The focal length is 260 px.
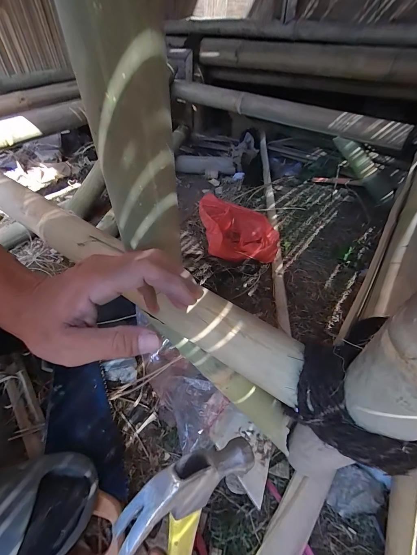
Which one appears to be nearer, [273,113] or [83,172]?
[273,113]

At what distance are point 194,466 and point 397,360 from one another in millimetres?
149

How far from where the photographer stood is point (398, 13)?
2.998 feet

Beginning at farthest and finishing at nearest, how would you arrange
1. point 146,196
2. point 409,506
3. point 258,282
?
point 258,282 > point 409,506 > point 146,196

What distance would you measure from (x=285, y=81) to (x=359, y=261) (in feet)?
3.093

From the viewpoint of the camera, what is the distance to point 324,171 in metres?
1.089

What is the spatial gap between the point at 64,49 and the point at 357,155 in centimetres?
115.9

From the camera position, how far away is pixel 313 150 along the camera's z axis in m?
1.245

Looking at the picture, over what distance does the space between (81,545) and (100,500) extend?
0.056 meters

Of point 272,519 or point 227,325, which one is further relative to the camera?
point 272,519

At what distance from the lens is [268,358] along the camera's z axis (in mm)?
258

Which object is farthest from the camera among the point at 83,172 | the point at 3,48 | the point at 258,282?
the point at 83,172

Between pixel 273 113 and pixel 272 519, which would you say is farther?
pixel 273 113

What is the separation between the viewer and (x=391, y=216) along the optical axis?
472mm

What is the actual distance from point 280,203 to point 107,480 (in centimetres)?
86.9

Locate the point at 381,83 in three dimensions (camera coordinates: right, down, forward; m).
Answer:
(0.581, -0.650, 0.880)

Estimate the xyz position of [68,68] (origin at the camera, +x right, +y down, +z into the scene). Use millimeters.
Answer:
(-555, -831, 1043)

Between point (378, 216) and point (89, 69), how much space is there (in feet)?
3.291

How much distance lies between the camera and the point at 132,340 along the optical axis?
191 mm

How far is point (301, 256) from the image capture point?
71.8 cm

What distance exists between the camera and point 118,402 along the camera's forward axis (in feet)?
1.594

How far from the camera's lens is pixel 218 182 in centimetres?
108.9

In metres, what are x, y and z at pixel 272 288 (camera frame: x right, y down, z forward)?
(0.158, 0.028, 0.651)
